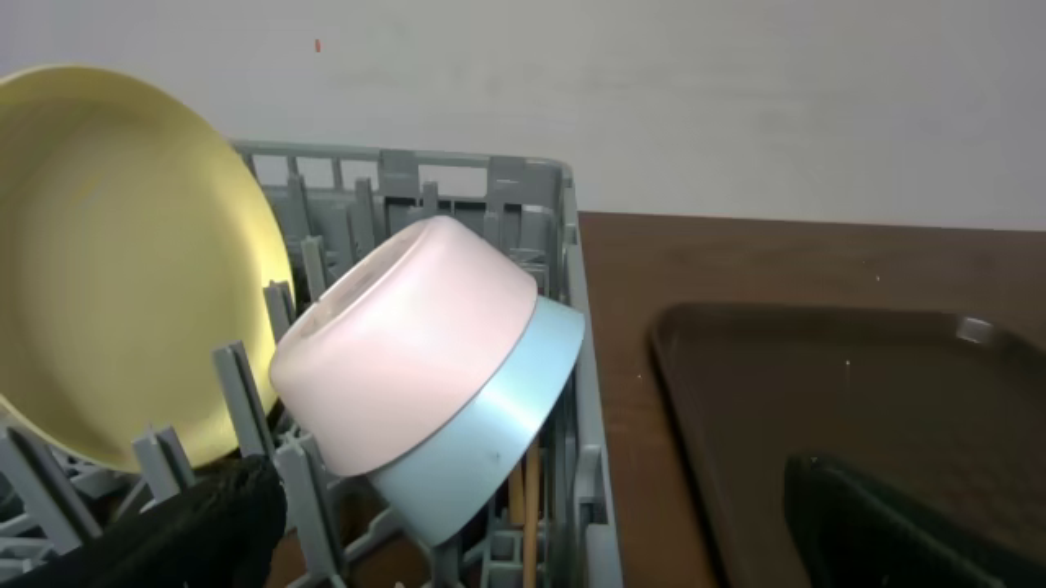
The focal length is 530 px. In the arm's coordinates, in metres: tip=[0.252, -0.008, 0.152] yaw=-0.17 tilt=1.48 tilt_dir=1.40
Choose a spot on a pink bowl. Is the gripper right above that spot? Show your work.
Pink bowl: pixel (406, 353)
Spot straight below the gripper: below the picture
Offset right in the picture ≈ -0.038 m
Offset up in the picture ≈ 0.080 m
Picture right, in the arm's axes = (cos(yaw), sin(yaw)) = (cos(-0.17), sin(-0.17)) = (0.986, -0.169)
Picture up, in the arm's axes = (-sin(yaw), cos(yaw)) = (0.169, 0.986)
Move = offset right × picture right + offset up × picture up = -0.038 × (0.986, -0.169) + 0.080 × (0.169, 0.986) = (-0.024, 0.085) m
Target = tip + move = (0.252, -0.008) + (-0.024, 0.085) = (0.228, 0.077) m
Distance to move = √((-0.024)² + 0.085²) = 0.088 m
Lined up (within 0.02 m)? 0.088 ≥ 0.02, so no
